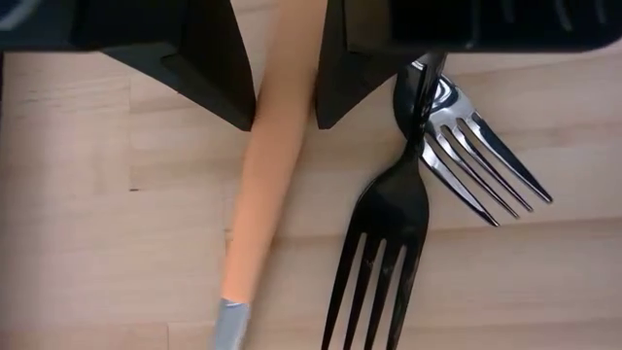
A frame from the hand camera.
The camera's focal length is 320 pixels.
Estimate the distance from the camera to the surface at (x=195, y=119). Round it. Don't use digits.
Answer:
Eleven centimetres
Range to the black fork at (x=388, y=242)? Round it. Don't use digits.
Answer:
Ten centimetres
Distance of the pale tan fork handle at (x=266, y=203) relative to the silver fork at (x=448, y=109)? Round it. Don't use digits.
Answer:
Seven centimetres
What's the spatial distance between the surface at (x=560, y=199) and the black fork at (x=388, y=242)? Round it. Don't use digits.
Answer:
Five centimetres
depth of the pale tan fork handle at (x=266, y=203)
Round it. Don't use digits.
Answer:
Ten centimetres
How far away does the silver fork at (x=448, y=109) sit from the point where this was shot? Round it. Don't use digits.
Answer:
Ten centimetres
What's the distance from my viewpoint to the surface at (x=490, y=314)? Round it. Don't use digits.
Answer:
Nine centimetres
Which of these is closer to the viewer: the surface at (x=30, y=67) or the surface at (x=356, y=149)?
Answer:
The surface at (x=356, y=149)
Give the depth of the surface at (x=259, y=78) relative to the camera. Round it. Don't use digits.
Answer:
Eleven centimetres
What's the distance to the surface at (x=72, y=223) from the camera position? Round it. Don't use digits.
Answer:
Eleven centimetres
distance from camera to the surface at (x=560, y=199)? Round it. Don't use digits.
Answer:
Nine centimetres
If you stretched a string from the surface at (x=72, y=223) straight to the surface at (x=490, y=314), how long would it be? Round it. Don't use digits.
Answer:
Fifteen centimetres
